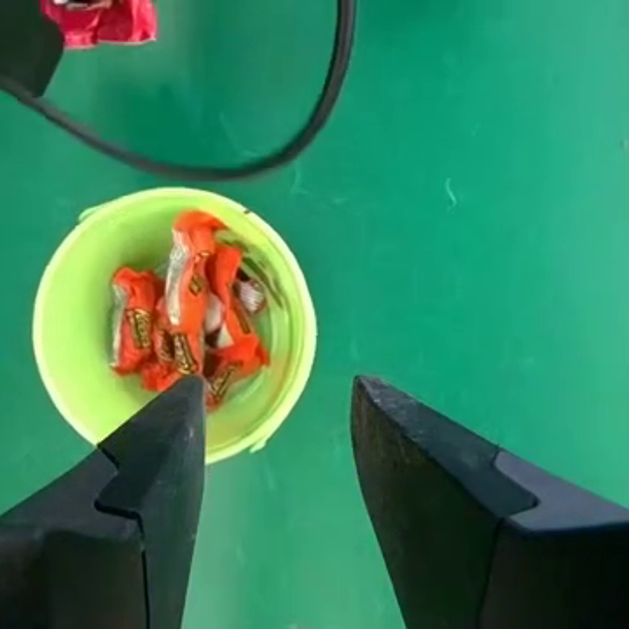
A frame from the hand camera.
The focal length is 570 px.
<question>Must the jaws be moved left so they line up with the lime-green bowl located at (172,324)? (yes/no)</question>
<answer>Yes</answer>
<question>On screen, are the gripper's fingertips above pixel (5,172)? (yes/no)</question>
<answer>No</answer>
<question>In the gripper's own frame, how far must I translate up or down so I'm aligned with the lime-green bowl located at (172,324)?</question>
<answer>Down by 72 mm</answer>
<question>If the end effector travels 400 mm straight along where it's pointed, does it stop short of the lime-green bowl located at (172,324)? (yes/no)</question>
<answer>No</answer>
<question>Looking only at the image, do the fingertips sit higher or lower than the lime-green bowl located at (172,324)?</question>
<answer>Lower</answer>
